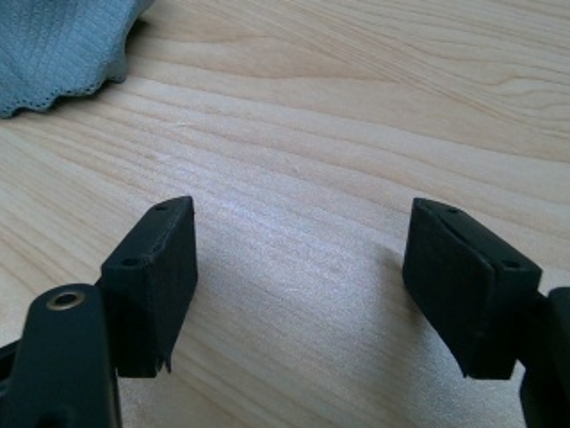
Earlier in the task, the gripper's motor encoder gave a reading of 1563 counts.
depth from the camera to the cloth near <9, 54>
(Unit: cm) About 13.2cm from the camera.
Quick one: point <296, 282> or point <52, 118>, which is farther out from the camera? Point <52, 118>.
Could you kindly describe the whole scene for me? The view looks down on a pale surface with a wood-grain pattern, with a soft patch of light near the middle. Two dark gripper fingers reach in from the lower left and lower right, with nothing held between them. A textured blue-grey cloth with a scalloped edge is partly visible at the top left.
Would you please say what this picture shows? A robot gripper's two open fingers are over a wood-grain surface, with part of a cloth in the top left corner.
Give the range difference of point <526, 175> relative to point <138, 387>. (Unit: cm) 3.5cm, approximately.
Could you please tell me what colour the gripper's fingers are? Black
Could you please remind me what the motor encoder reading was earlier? The motor encoder reading was 1563 counts.
